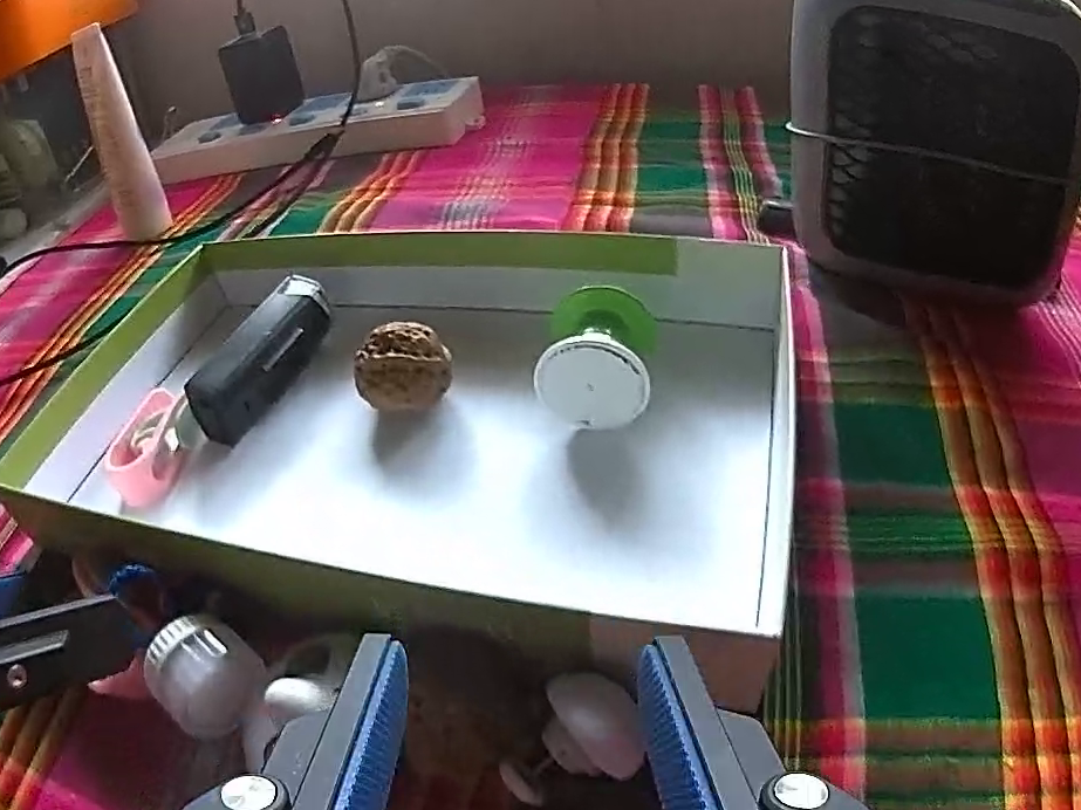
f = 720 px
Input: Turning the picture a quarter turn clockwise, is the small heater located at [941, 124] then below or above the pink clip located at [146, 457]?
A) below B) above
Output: A)
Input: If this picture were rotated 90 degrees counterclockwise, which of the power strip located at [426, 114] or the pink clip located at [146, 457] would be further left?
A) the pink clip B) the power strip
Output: B)
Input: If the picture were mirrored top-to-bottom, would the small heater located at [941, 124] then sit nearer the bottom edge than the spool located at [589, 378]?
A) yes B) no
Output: A)
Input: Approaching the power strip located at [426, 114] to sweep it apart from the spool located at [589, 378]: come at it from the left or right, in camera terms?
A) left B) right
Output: B)
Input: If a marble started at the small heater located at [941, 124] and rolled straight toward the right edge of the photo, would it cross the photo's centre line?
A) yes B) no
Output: B)
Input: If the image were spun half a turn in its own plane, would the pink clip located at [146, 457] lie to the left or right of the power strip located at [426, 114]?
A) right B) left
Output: A)
